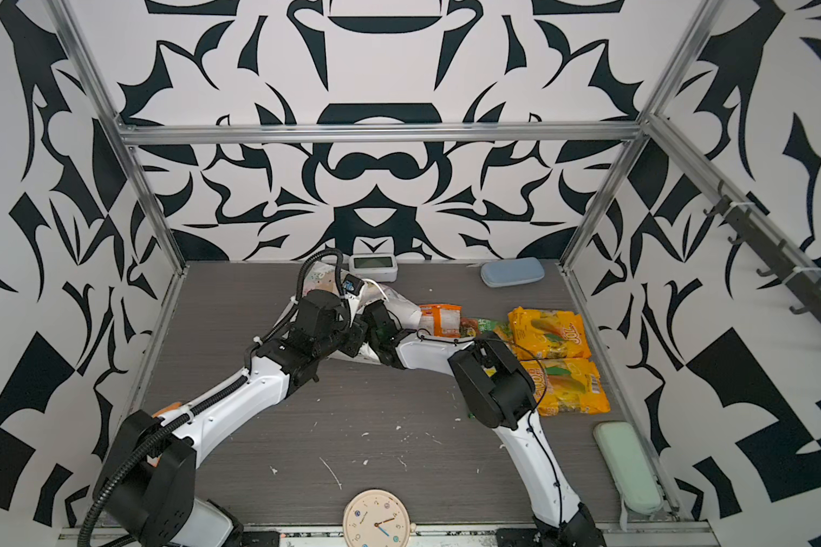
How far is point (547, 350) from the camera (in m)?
0.974
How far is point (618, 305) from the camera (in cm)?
101.8
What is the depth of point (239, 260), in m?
1.283
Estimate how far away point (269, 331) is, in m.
0.664
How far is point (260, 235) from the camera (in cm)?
121.4
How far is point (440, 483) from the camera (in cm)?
84.0
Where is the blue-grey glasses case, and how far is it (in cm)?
(494, 273), 117.5 cm
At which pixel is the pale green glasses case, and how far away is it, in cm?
(636, 476), 81.3 cm
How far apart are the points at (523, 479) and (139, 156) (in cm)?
108.9
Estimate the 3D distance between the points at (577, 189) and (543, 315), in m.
0.357
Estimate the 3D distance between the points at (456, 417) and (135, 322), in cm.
81.2
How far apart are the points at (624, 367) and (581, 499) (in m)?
0.496
